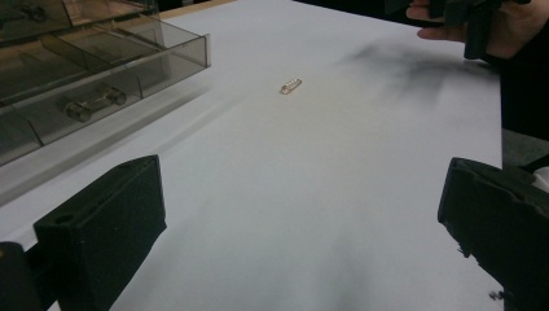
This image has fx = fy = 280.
What's the distance to point <91, 153> from the camera position?
8.3 inches
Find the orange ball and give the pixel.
Not found
Could you estimate how far the small gold pin is from the camera?
12.4 inches
